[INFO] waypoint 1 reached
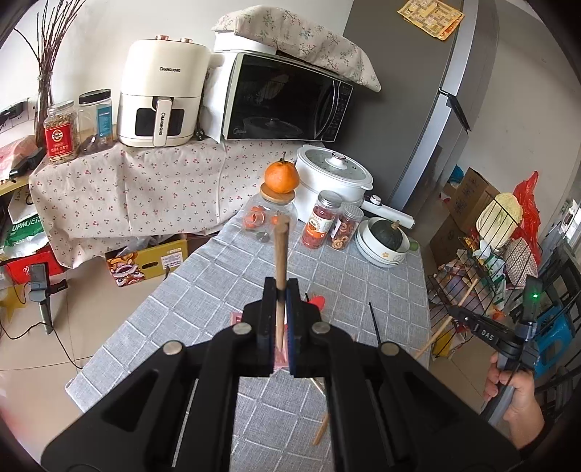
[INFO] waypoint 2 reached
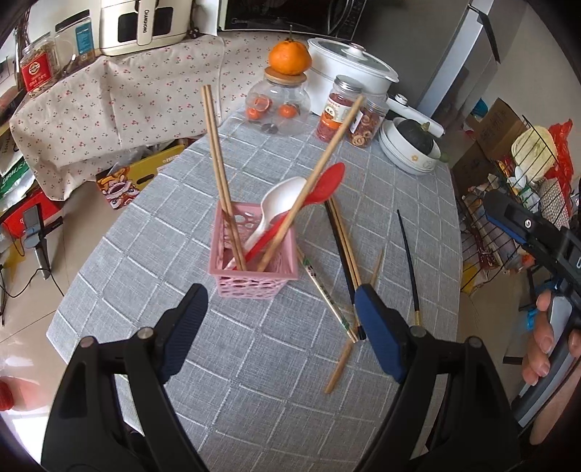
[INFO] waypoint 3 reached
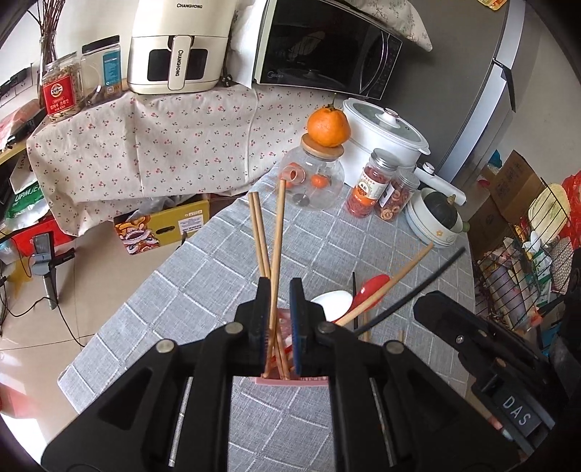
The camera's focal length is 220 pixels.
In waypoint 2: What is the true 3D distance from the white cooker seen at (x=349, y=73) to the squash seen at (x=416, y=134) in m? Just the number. 0.199
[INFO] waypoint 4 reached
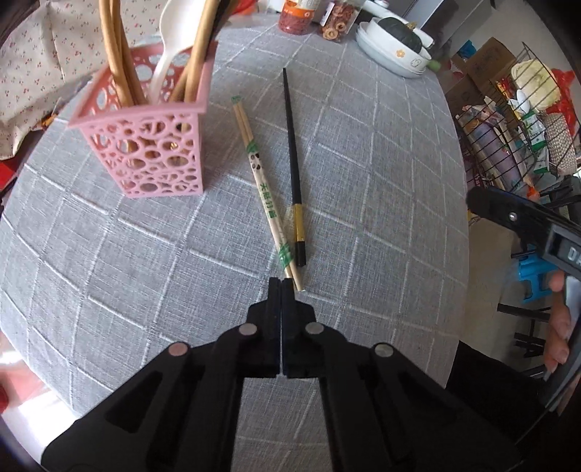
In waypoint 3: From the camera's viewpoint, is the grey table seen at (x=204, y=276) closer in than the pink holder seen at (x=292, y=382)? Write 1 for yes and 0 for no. 0
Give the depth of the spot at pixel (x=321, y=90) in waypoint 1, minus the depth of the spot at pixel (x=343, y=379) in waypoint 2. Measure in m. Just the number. 0.372
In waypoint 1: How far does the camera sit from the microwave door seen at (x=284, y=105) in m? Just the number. 0.581
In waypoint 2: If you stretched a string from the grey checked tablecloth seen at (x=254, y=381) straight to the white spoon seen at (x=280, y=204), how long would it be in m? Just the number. 0.206
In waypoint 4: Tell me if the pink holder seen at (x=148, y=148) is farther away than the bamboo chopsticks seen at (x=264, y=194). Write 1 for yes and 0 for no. 0
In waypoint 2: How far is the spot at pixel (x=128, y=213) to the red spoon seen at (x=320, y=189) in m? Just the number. 0.286
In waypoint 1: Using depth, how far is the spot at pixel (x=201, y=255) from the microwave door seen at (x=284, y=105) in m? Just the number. 0.468
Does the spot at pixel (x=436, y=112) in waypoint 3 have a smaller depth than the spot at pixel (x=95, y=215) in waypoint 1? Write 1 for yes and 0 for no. 0
